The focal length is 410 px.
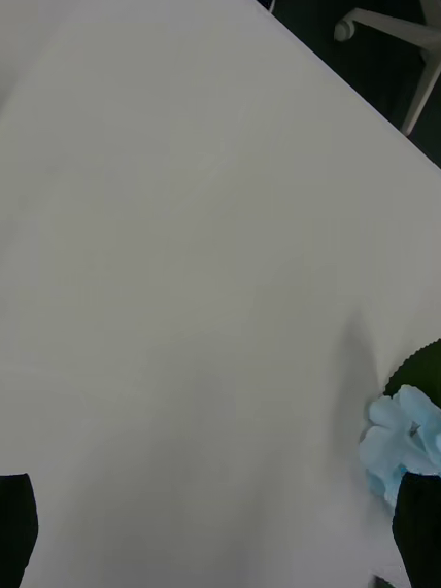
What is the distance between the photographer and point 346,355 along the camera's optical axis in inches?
12.25

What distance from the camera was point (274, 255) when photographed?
0.946 ft

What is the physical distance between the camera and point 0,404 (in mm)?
213

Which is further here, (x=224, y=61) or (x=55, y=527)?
(x=224, y=61)

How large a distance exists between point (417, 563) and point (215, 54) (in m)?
0.298

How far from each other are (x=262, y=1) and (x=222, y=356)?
1.302 meters

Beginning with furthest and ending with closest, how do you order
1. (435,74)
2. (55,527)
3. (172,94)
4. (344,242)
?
(435,74), (344,242), (172,94), (55,527)

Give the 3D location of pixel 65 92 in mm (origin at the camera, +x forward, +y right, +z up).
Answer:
(234, -91, 119)

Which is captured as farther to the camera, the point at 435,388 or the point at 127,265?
the point at 435,388

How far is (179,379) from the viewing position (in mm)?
255

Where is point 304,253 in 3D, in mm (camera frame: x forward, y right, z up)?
(299, 62, 30)

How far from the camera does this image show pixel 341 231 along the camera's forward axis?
316mm

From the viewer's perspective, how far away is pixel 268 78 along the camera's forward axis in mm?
294

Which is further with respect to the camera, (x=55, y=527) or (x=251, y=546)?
(x=251, y=546)

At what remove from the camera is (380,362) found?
32.6 cm

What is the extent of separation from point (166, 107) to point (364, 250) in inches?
7.30

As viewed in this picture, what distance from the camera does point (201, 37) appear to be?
0.273m

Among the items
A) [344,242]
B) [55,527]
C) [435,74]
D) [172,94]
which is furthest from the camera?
[435,74]

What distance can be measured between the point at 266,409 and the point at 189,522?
8.6 centimetres

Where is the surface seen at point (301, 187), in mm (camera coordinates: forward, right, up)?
(301, 60, 80)

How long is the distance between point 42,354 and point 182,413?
0.299ft

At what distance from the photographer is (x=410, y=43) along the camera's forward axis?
54.84 inches

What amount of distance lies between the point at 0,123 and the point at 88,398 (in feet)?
0.530
